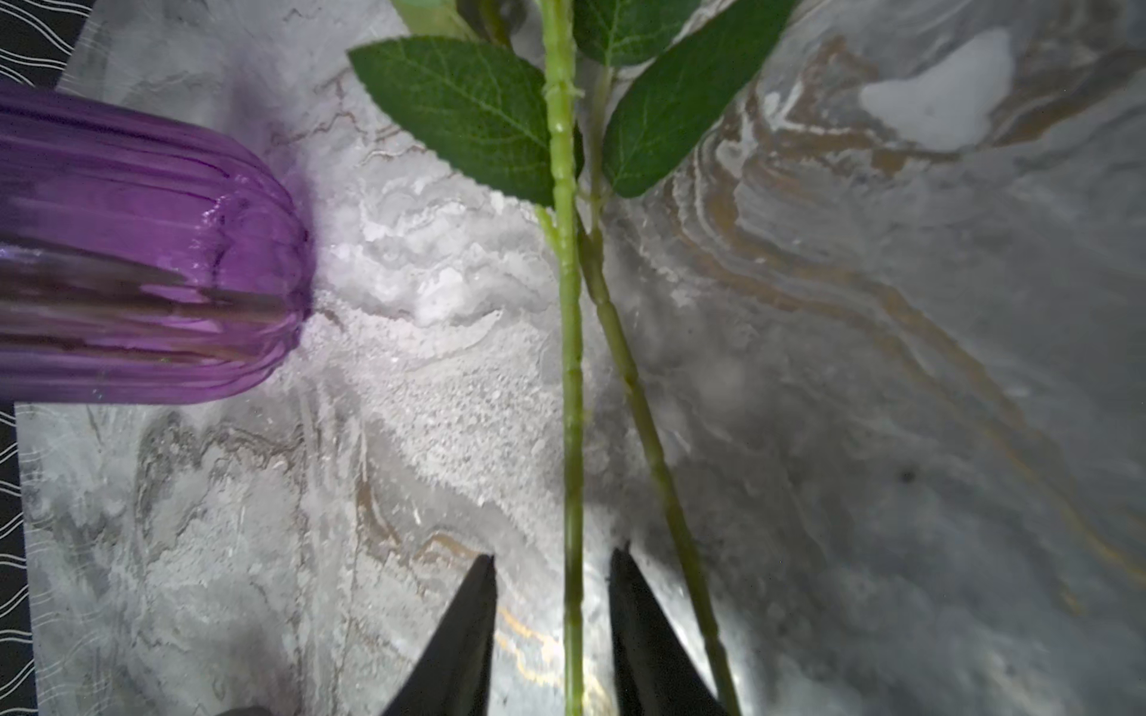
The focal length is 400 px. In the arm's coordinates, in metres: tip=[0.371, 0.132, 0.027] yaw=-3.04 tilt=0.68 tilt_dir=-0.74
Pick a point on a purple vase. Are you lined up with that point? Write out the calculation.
Purple vase: pixel (143, 247)
Where the gripper would land, going straight down: (588, 551)
Error right in the image ≈ -0.137 m
Error up in the image ≈ 0.082 m
Image right, in the arm's axes = (cos(yaw), sin(yaw)) = (cos(-3.04), sin(-3.04)) = (-0.995, -0.101)
Image up, in the arm's axes = (-sin(yaw), cos(yaw)) = (0.101, -0.995)
Move = error right × image right + error up × image up = -0.137 × (-0.995, -0.101) + 0.082 × (0.101, -0.995) = (0.145, -0.068) m
Goal = tip + move = (0.371, 0.132) + (0.145, -0.068) = (0.516, 0.064) m
Length of the move = √(0.145² + (-0.068)²) = 0.160 m
Lined up (within 0.02 m)? 0.160 ≥ 0.02, so no
